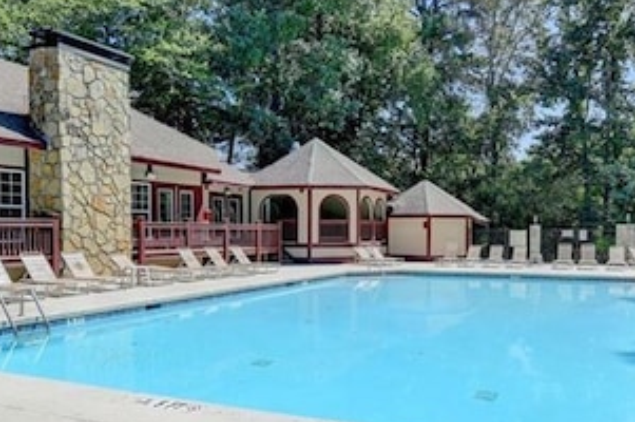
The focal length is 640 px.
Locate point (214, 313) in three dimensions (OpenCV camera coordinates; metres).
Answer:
(-2.02, 2.06, 12.85)

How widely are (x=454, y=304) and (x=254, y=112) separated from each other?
54.5 feet

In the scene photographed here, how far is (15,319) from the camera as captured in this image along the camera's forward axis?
10098mm

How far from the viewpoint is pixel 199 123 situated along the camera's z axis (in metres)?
30.2

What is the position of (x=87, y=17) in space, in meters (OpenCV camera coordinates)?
(-8.97, -7.59, 26.45)

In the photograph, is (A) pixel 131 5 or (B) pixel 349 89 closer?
(A) pixel 131 5

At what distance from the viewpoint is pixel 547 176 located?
1155 inches

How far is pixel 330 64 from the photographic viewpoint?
27.8 m

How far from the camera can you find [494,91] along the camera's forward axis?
31263 mm

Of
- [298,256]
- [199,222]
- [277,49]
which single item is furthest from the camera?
[277,49]

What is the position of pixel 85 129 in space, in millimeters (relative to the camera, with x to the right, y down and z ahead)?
(-5182, -1810, 15000)

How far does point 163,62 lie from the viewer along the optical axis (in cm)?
2668

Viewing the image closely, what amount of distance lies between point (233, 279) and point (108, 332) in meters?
5.39

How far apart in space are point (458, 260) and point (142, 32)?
52.0 ft

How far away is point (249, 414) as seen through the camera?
5013 millimetres

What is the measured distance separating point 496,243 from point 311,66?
445 inches

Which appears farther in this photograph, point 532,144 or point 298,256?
point 532,144

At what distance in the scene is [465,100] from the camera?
31.6 m

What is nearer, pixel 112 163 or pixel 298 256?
pixel 112 163

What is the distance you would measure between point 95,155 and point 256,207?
1049cm

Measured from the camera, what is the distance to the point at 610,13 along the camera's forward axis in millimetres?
27562

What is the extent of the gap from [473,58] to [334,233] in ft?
43.6

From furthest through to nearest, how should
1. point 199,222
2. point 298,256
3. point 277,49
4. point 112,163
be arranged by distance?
point 277,49 > point 298,256 > point 199,222 > point 112,163
